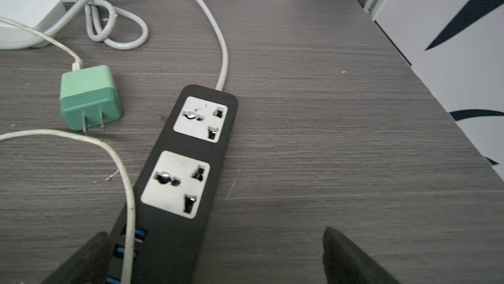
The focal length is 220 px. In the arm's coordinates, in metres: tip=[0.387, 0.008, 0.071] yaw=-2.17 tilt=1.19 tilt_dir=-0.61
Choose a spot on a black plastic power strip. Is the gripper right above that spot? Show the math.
Black plastic power strip: pixel (187, 154)
Where the gripper would land: (218, 265)
Gap right in the picture ≈ -0.024 m
Gap up in the picture ≈ 0.054 m
Picture right, in the arm's axes = (cos(yaw), sin(yaw)) = (cos(-2.17), sin(-2.17)) = (-0.564, -0.826)
Picture up, in the arm's axes = (-sin(yaw), cos(yaw)) = (0.826, -0.564)
Move = gap right × picture right + gap up × picture up = -0.024 × (-0.564, -0.826) + 0.054 × (0.826, -0.564) = (0.058, -0.011) m
Target = tip + move = (0.387, 0.008) + (0.058, -0.011) = (0.445, -0.003) m
Distance to move = √(0.058² + (-0.011)²) = 0.059 m
Lined up (within 0.02 m)? 0.059 ≥ 0.02, so no
